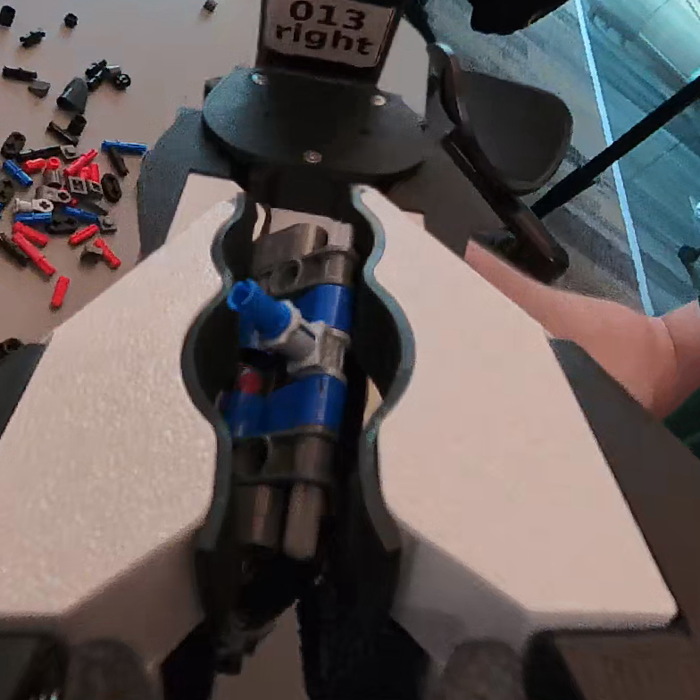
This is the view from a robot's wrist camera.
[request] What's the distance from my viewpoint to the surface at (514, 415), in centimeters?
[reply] It's roughly 8.6 cm from the lens.
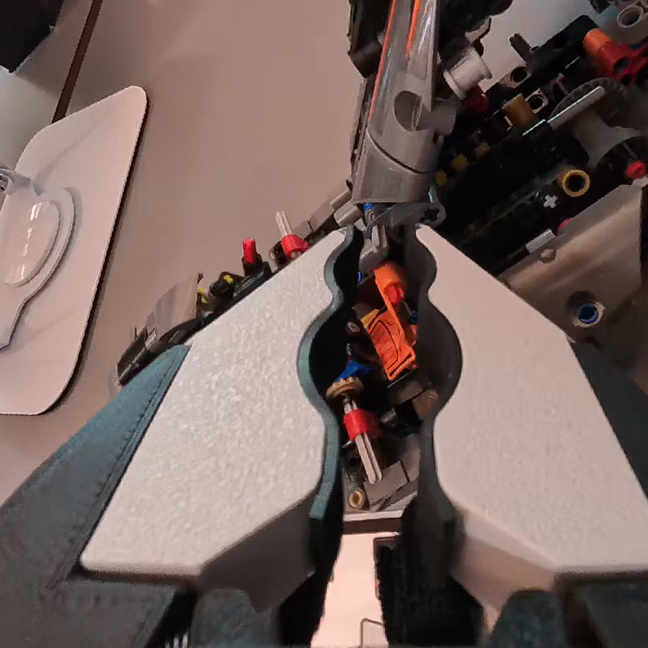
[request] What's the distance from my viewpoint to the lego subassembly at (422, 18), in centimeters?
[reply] It's roughly 11.0 cm from the lens.
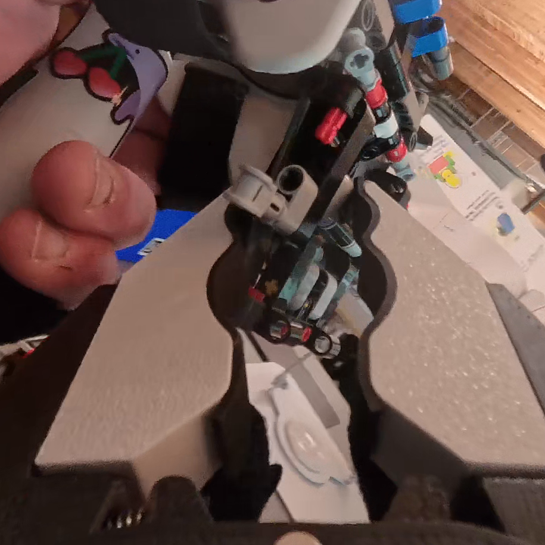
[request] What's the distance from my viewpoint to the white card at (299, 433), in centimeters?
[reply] It's roughly 55.7 cm from the lens.
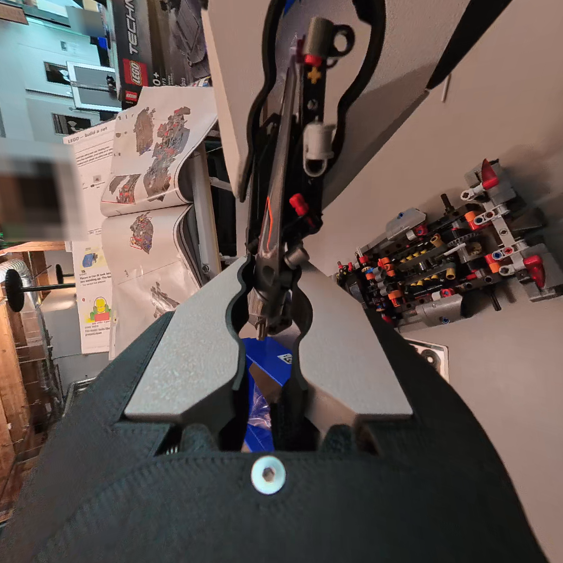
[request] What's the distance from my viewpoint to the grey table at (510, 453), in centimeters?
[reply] It's roughly 26.5 cm from the lens.
